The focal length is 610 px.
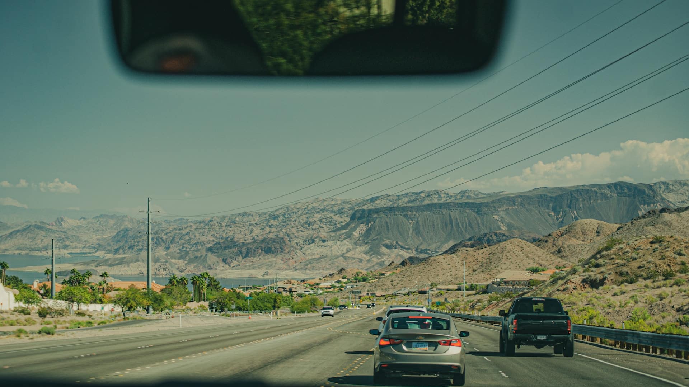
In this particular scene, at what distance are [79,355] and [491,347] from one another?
58.4ft

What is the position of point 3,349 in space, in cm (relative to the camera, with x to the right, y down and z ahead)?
(-1506, 688, 2698)

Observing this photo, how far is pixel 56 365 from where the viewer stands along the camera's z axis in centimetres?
1886

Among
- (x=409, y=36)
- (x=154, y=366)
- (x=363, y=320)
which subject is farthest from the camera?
(x=363, y=320)

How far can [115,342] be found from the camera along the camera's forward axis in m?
31.7

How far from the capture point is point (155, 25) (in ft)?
23.2

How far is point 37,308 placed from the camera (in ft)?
252

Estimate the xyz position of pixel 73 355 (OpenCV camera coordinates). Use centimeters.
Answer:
(-1022, 609, 2298)

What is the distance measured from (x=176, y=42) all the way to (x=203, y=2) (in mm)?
929

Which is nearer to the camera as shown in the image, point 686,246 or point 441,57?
point 441,57

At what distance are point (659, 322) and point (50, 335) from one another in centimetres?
4268

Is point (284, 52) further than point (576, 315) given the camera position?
No

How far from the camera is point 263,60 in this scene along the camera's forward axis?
8.17 m

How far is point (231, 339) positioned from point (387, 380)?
19.8 metres

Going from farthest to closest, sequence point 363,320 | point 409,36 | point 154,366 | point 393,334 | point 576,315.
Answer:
point 363,320, point 576,315, point 154,366, point 393,334, point 409,36

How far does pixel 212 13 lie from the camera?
6.97 meters

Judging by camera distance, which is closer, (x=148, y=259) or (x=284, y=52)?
(x=284, y=52)

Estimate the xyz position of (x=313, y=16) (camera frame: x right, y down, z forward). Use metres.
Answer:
(-0.36, -2.06, 7.10)

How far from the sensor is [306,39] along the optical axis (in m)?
7.71

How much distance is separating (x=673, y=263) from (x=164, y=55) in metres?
72.2

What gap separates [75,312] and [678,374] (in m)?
77.4

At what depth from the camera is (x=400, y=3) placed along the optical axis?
681 cm

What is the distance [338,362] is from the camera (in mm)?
20141
